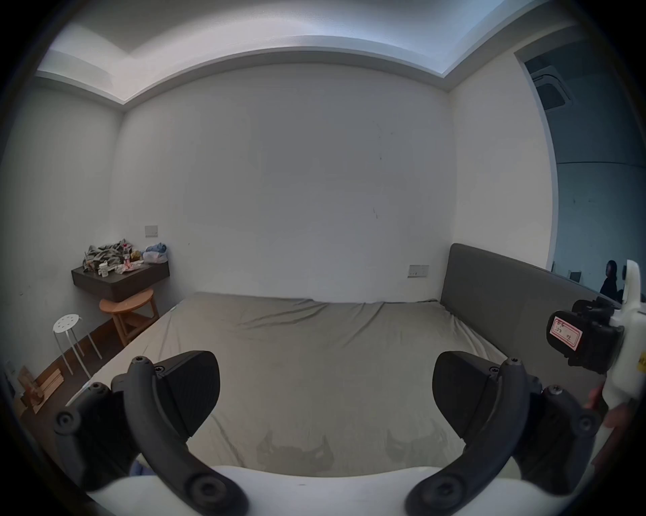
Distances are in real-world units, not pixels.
What distance separates the point at (x=391, y=301) from the point at (x=351, y=182)? Roughly is fine.
About 940 millimeters
Find the distance between the point at (x=288, y=344) and the camera. Roughly is fine.
About 875 millimeters
In this picture, how far from the camera is the point at (x=360, y=138)? Roughly is fine.
About 1135 millimeters
Please report the distance between the lens and the point at (x=229, y=364). Roughly is fine.
About 680 millimeters
Which is nearer to the camera, would you say: the point at (x=351, y=182) or the point at (x=391, y=301)?
The point at (x=351, y=182)
Do you think the point at (x=191, y=287) or the point at (x=215, y=126) is closer to the camera?
The point at (x=215, y=126)
